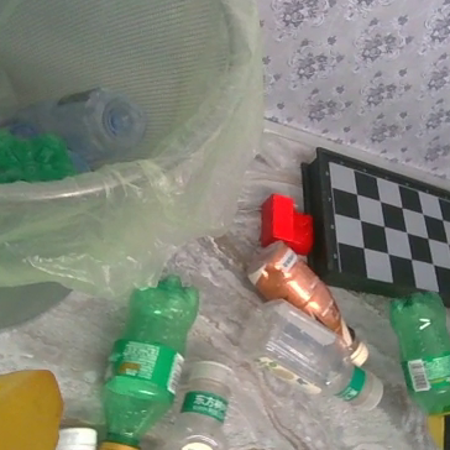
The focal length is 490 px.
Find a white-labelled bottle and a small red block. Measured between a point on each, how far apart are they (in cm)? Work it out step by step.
White-labelled bottle: pixel (189, 448), depth ≈ 37.9 cm
Small red block: pixel (286, 221), depth ≈ 57.7 cm
Difference across the image ≈ 18.9 cm
Depth difference = 57.7 - 37.9 = 19.8 cm
Straight-line distance = √(difference across the image² + depth difference²) = √(18.9² + 19.8²) = 27.4 cm
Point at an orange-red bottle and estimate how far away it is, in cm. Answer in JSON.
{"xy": [294, 287], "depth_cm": 50.4}
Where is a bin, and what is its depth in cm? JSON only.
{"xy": [140, 200], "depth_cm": 20.8}
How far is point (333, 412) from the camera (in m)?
0.525
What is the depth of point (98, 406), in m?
0.412
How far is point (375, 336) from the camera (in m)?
0.603
